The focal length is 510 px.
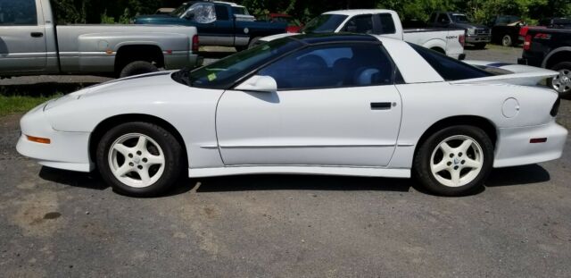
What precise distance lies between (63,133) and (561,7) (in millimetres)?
32335

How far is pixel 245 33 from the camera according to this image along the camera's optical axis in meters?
15.3

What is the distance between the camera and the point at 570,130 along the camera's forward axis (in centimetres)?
707

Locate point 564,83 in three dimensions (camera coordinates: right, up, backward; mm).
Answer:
(4915, 975, -9070)

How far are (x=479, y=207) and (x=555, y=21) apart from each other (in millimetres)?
19514

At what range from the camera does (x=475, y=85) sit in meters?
4.34

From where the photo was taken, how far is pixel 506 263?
3297 millimetres

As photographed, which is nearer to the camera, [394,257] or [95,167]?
[394,257]

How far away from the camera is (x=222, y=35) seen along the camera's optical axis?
49.6 ft

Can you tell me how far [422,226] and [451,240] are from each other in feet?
0.85

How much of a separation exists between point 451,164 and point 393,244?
1187 millimetres

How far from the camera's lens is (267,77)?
4016 millimetres

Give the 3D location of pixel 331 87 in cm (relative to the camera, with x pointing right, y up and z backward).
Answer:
(37, 42, -419)

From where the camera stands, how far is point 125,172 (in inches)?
163

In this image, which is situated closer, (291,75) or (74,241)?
(74,241)

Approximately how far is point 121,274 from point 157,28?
5.96 meters

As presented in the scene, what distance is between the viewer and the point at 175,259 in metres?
3.23

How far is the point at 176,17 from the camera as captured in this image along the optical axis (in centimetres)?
1454

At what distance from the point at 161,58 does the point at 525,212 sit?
621cm

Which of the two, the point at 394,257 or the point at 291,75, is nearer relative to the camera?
the point at 394,257

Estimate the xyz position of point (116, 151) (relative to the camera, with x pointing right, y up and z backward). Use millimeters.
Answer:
(-1355, -100, -4125)
